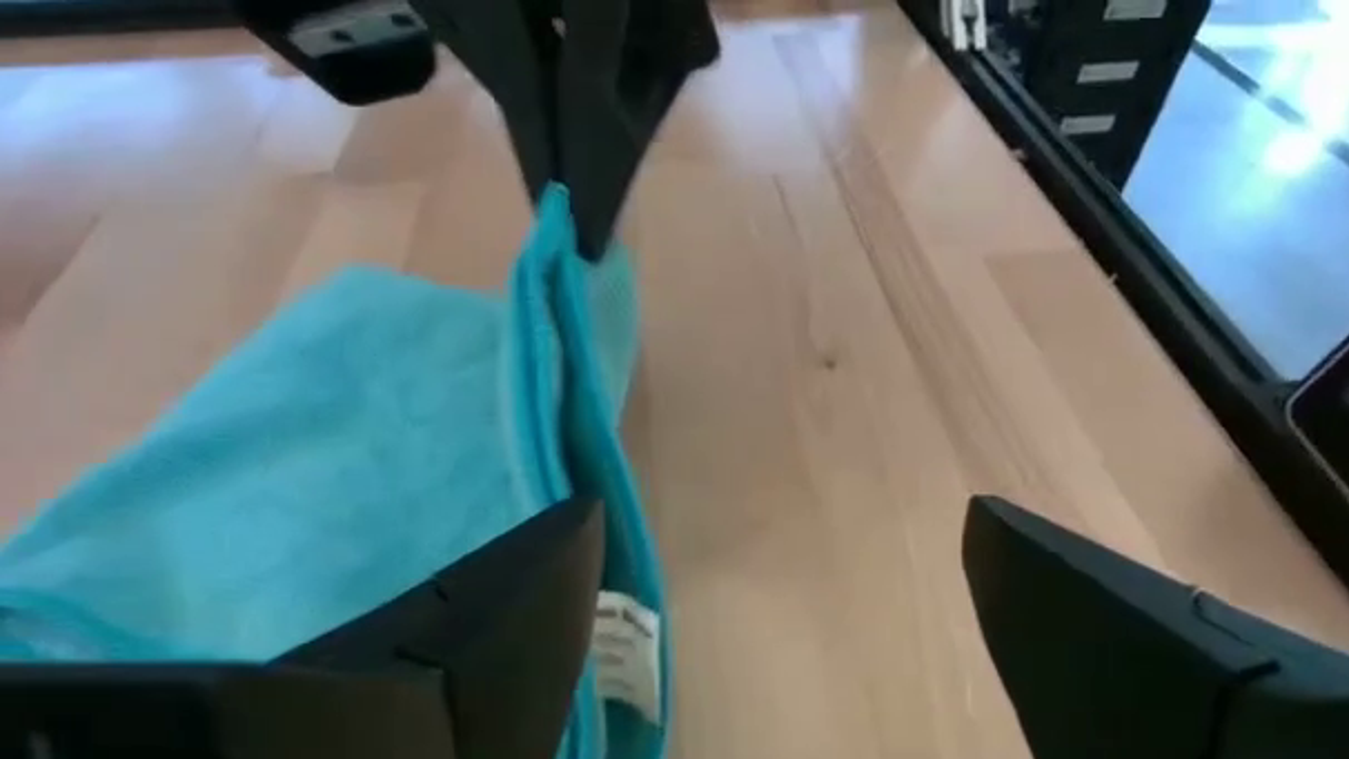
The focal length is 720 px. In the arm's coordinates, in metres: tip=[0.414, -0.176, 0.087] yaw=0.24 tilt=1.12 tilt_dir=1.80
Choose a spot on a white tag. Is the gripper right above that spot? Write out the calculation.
White tag: at (631, 653)
Spot straight below the gripper: (758, 751)
Error right in the picture ≈ -0.027 m
Error up in the picture ≈ 0.006 m
Picture right, in the arm's axes = (cos(yaw), sin(yaw)) = (cos(0.24), sin(0.24)) = (0.971, 0.238)
Picture up, in the arm's axes = (-sin(yaw), cos(yaw)) = (-0.238, 0.971)
Move = error right * picture right + error up * picture up = -0.027 * (0.971, 0.238) + 0.006 * (-0.238, 0.971) = (-0.028, -0.001) m
New position = tip + move = (0.414, -0.176) + (-0.028, -0.001) = (0.386, -0.177) m
Distance to move = sqrt((-0.028)^2 + (-0.001)^2) = 0.028 m
Lined up (within 0.02 m)? 0.028 >= 0.02, so no
